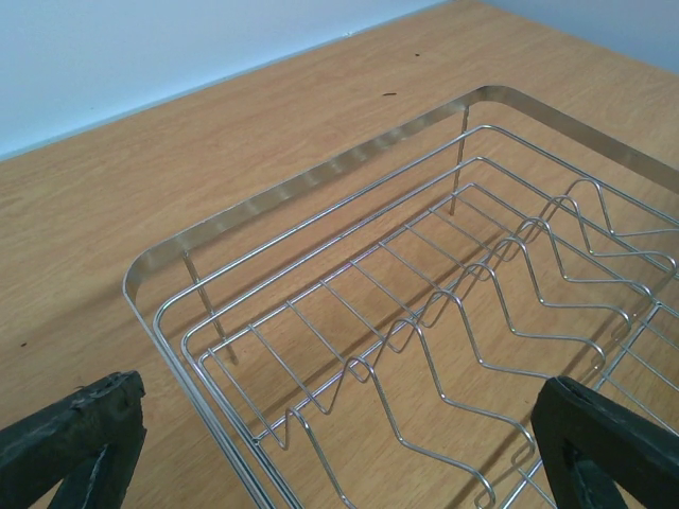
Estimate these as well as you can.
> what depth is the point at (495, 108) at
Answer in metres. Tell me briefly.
The camera sees the point at (495, 108) at a depth of 0.514 m.
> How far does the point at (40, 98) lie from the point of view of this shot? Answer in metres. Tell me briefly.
Relative to the camera, the point at (40, 98) sits at a depth of 0.431 m.
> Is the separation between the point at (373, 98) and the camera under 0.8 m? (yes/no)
yes
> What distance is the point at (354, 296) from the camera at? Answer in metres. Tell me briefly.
The point at (354, 296) sits 0.323 m from the camera.
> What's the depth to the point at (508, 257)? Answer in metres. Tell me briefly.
The camera is separated from the point at (508, 257) by 0.358 m.
